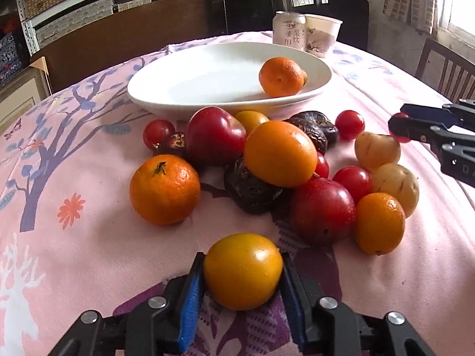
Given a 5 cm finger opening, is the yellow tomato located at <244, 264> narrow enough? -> yes
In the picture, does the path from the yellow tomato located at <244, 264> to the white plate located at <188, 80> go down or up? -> up
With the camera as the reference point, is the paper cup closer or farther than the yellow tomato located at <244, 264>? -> farther
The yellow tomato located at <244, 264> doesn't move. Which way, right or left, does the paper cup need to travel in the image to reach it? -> left
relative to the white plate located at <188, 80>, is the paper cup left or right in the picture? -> right
